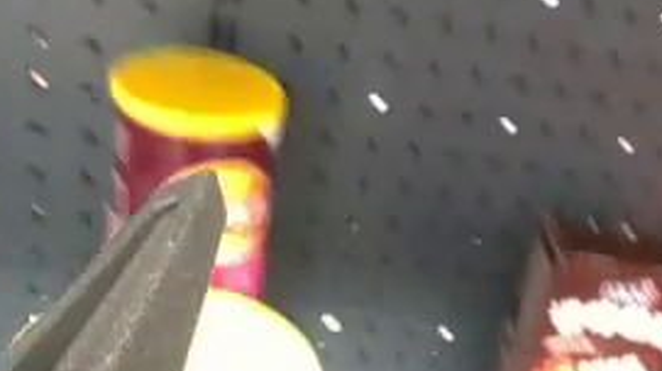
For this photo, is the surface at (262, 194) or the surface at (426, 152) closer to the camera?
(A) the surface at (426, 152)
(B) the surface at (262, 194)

(B)

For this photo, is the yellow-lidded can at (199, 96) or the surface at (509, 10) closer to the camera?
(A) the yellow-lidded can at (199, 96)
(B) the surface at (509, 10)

(A)

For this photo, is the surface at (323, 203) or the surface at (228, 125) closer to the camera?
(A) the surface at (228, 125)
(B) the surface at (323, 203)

(A)

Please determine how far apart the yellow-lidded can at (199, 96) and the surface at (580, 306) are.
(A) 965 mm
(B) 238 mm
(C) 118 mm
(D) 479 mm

(B)

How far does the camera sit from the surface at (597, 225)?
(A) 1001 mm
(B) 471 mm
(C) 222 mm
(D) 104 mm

(B)

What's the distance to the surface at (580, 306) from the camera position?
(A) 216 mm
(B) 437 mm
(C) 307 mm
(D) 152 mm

(B)

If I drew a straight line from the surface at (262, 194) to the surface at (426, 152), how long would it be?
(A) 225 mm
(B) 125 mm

(B)

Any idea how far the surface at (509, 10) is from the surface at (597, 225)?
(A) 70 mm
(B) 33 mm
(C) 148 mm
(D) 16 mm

(C)

